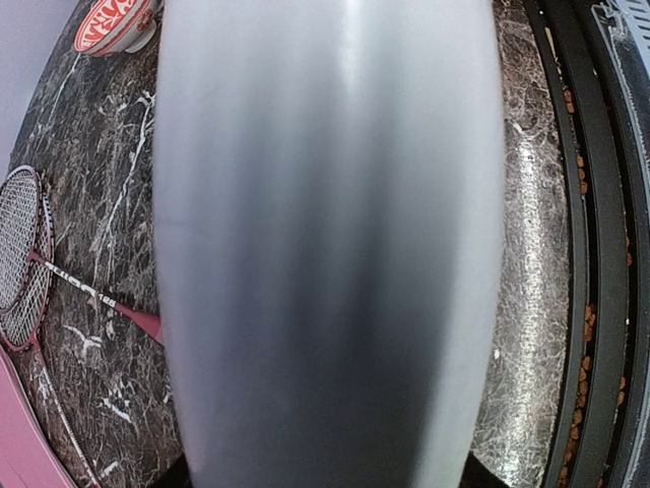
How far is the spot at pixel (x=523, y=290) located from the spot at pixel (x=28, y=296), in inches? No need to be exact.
About 19 in

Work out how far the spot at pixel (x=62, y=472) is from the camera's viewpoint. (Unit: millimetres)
About 246 mm

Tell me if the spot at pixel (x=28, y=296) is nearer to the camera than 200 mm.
Nope

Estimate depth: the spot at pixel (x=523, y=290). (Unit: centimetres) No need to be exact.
About 16 cm

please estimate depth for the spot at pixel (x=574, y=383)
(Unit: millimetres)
About 145 mm

